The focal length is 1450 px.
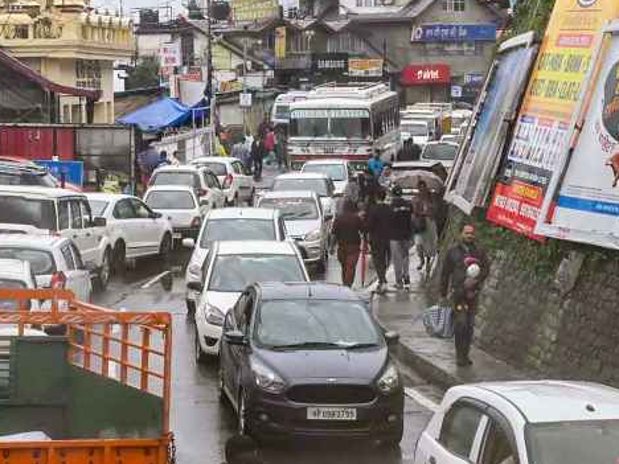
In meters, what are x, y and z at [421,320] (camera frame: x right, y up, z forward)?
(1.80, -1.43, 23.66)

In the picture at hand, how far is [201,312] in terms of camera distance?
64.5 ft

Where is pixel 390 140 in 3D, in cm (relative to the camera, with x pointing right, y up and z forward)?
(306, 345, 5552)

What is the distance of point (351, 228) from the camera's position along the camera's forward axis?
2579 centimetres

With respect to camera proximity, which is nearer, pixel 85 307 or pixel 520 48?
pixel 85 307

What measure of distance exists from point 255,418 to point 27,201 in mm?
12324

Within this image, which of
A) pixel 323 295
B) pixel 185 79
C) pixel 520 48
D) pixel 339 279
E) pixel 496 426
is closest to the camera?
pixel 496 426

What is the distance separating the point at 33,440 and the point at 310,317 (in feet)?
24.6

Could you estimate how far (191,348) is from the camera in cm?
2141

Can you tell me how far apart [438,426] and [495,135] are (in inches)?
534

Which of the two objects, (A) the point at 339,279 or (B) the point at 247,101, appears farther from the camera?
(B) the point at 247,101

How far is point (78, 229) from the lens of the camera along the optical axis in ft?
87.7

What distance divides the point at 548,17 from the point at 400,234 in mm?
5250

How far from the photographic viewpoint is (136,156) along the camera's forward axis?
46.1 meters

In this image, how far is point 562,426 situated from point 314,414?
556cm

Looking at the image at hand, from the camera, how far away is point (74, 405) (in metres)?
10.4

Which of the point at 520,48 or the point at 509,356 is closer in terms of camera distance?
the point at 509,356

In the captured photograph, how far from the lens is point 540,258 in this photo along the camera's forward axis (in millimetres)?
19620

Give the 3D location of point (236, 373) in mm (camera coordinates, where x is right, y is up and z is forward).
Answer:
(-803, -1553, 15910)

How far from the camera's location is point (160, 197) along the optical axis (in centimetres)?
3536

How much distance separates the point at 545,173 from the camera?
1983 cm

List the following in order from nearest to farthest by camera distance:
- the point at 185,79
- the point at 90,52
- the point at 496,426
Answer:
the point at 496,426 < the point at 90,52 < the point at 185,79

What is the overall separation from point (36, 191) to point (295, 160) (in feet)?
78.6
